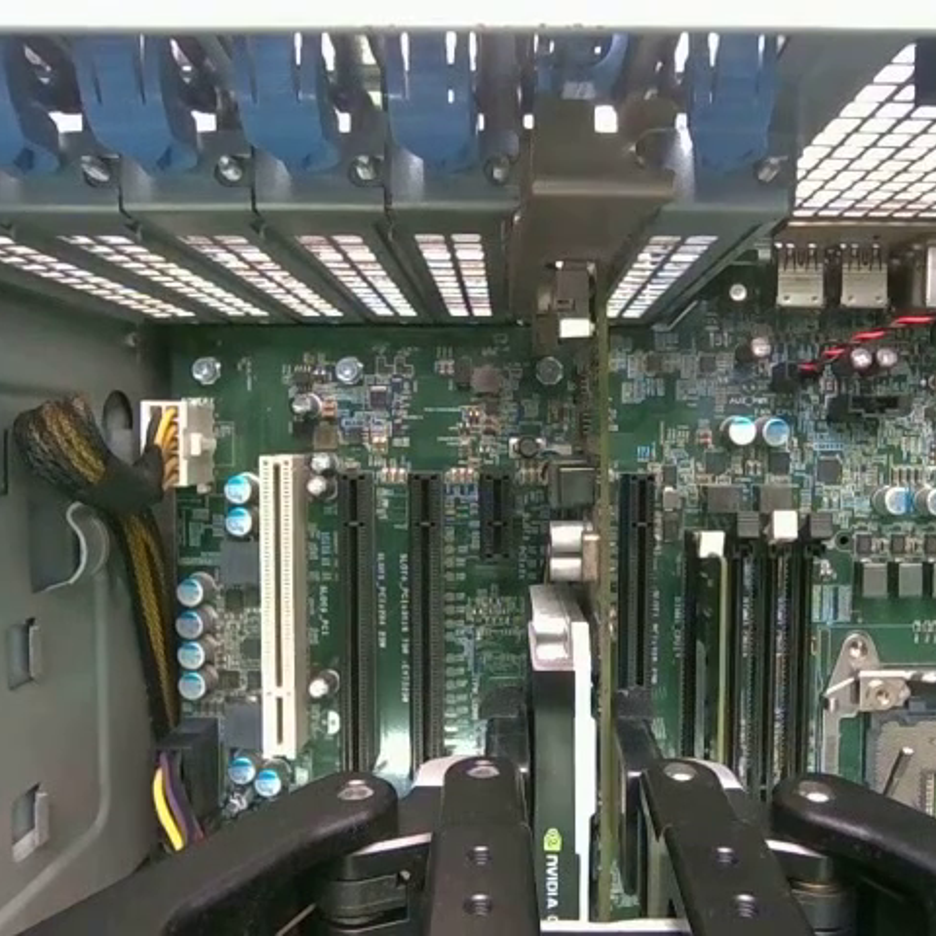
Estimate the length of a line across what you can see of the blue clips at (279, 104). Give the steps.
Physical size ≈ 1.2 cm
Endpoints: (239, 111), (326, 96)
Apparent size = √((326 − 239)² + (111 − 96)²) = 88 px
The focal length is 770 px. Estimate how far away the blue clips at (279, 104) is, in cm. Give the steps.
Depth = focal length × physical size / apparent size = 770 × 1.2 / 88 = 10.5 cm
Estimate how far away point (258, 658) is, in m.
0.23
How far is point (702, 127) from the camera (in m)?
0.11
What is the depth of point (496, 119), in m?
0.11
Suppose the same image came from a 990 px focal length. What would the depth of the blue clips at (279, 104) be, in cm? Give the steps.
Depth = focal length × physical size / apparent size = 990 × 1.2 / 88 = 13.5 cm
